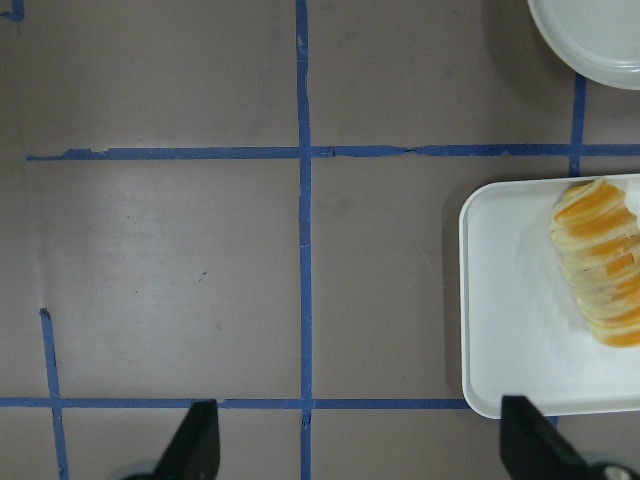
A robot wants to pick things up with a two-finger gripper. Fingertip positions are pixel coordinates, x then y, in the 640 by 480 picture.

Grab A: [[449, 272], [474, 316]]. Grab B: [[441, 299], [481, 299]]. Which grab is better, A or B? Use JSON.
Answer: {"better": "B", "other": "slips"}

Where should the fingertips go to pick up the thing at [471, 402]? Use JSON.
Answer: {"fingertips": [[446, 294], [476, 297]]}

